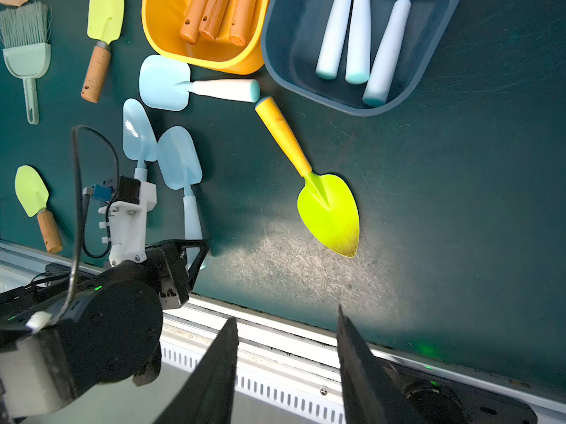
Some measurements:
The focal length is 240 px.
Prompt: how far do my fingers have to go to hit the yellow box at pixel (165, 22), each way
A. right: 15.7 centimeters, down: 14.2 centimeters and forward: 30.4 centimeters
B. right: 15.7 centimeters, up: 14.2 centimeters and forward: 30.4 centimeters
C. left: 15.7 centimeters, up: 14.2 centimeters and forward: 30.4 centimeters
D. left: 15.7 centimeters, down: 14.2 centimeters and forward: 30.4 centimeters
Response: C

